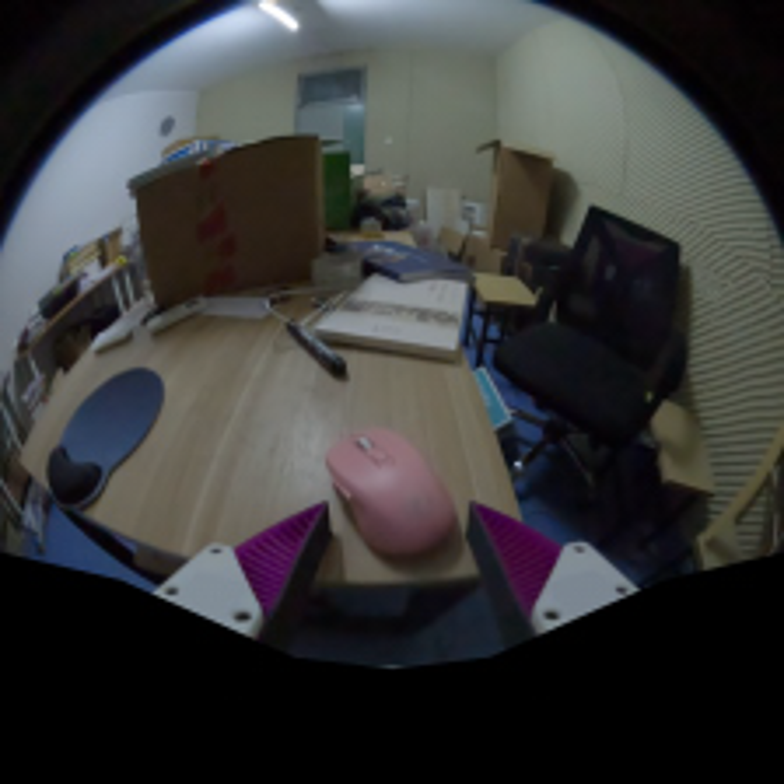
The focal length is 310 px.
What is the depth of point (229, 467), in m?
0.229
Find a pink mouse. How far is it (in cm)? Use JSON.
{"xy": [393, 491], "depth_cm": 17.8}
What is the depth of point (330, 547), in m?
0.183
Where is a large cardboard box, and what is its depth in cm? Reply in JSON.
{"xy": [229, 211], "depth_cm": 45.0}
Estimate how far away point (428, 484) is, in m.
0.186
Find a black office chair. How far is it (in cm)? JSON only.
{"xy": [596, 344], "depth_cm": 93.9}
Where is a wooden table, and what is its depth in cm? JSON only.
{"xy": [246, 421], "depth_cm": 27.1}
